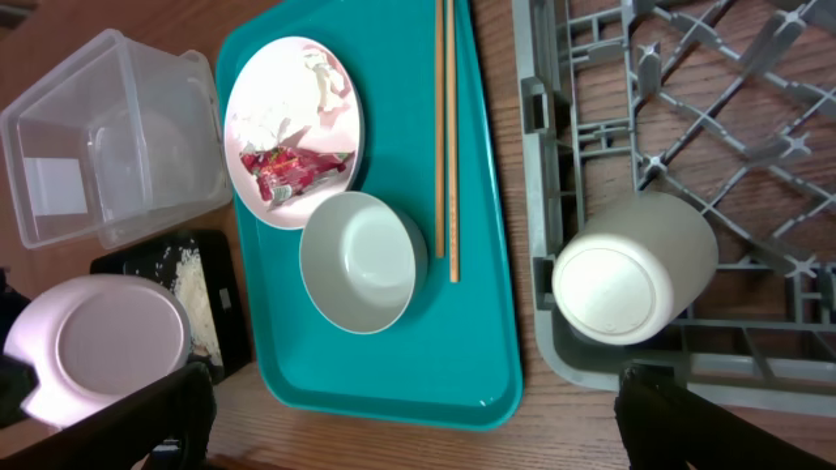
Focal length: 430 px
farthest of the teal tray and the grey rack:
the teal tray
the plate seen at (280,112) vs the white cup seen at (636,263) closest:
the white cup
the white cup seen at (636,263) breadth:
6 centimeters
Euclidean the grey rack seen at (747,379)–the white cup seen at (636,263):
8 centimeters
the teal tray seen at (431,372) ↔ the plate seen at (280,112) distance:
30 centimeters
